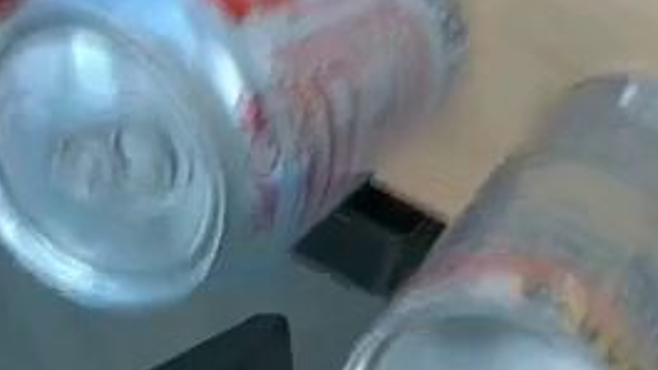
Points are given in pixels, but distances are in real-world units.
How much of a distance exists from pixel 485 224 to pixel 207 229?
4.8 cm

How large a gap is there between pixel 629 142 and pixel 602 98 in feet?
0.116

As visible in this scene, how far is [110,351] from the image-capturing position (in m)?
1.730

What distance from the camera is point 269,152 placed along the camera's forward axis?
0.473 ft

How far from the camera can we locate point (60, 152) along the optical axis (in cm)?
15.3

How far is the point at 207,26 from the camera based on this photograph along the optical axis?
0.142 meters

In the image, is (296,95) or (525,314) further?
(296,95)

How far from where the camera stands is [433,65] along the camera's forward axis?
206 mm

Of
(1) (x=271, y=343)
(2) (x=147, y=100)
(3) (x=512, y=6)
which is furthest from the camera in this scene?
(3) (x=512, y=6)

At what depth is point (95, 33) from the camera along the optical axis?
0.142 metres

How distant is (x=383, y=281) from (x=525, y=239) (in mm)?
152

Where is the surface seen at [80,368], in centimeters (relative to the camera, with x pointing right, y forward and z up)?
(-50.2, 179.8, -38.7)

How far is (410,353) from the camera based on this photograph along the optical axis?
0.389ft

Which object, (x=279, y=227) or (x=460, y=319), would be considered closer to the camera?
(x=460, y=319)

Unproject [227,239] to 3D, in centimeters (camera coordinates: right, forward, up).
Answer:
(-1.7, 14.6, -1.0)

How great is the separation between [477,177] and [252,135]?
0.422 feet

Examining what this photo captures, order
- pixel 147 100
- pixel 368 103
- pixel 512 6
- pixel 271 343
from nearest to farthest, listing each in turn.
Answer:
1. pixel 271 343
2. pixel 147 100
3. pixel 368 103
4. pixel 512 6

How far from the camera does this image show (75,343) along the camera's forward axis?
1.771m

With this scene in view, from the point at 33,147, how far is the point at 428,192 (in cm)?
13.8

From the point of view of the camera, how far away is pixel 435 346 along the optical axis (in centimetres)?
11.7

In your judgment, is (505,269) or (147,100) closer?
(505,269)

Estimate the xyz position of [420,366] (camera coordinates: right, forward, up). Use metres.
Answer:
(0.014, 0.119, -0.027)

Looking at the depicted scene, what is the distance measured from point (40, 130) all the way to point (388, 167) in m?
0.135
